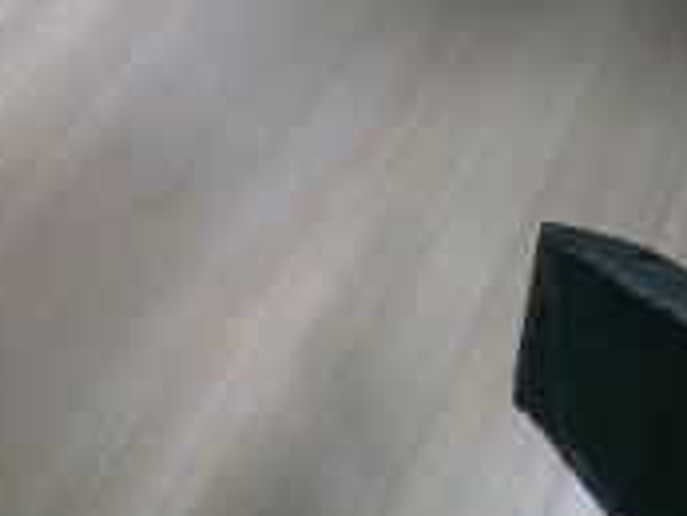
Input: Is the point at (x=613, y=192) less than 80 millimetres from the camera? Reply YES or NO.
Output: NO
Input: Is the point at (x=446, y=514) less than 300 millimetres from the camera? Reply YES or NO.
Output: YES
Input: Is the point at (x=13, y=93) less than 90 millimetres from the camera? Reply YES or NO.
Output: NO
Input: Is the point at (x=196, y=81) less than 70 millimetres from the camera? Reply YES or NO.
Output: NO
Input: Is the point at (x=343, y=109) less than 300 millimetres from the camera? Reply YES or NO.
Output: YES
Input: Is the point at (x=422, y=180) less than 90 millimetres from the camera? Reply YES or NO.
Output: NO
